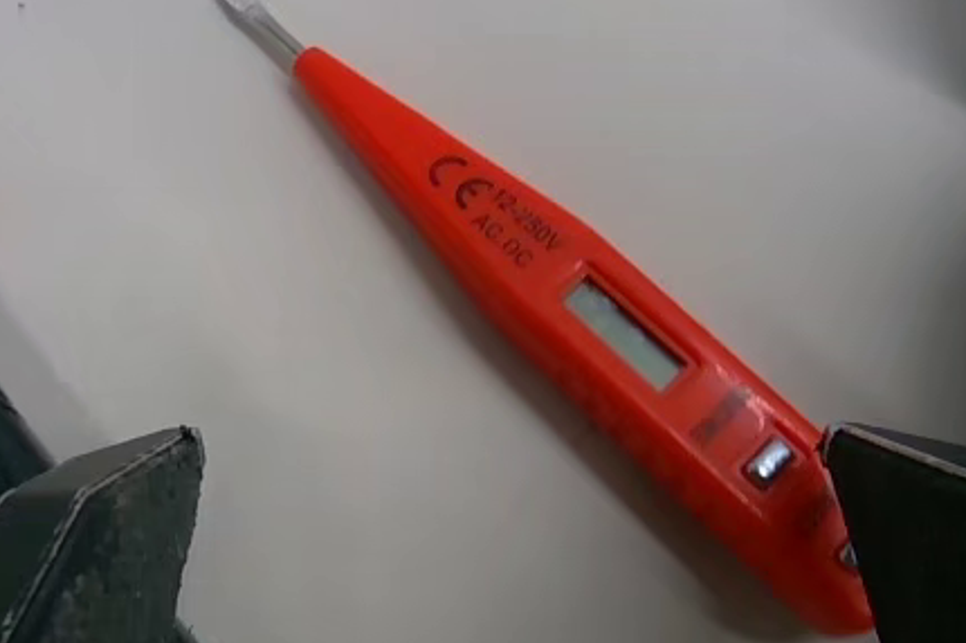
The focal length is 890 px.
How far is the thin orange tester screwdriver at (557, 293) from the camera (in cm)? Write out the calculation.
True size: about 1.8 cm
Edge pixels: (513, 340), (605, 244)
Apparent size = sqrt((605 - 513)^2 + (340 - 244)^2) = 133 px
Depth = focal length * true size / apparent size = 890 * 1.8 / 133 = 12.0 cm
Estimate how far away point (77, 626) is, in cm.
6.6
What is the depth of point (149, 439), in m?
0.09
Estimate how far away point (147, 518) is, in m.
0.08
